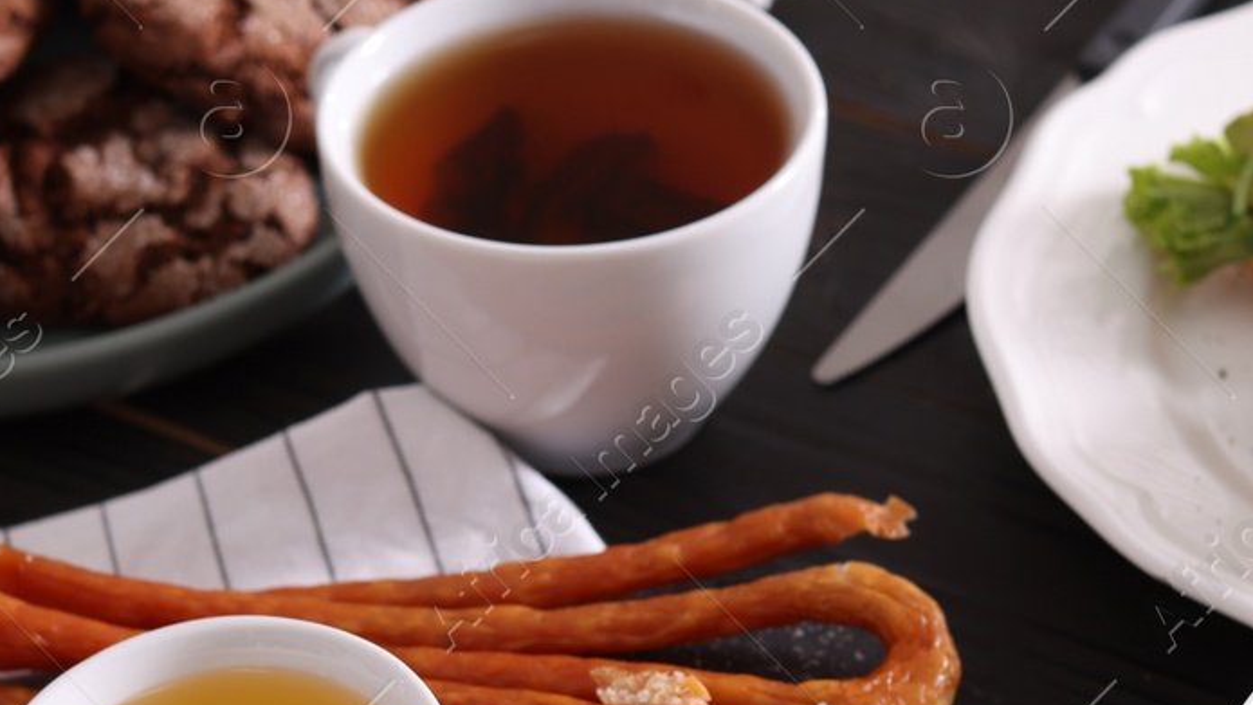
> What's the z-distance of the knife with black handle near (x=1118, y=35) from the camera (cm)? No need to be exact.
Approximately 79 cm
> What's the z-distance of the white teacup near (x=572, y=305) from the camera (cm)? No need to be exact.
Approximately 67 cm
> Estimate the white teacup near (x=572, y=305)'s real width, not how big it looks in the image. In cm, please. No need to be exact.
Approximately 11 cm
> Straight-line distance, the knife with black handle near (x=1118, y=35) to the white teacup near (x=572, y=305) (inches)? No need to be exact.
Approximately 7 in
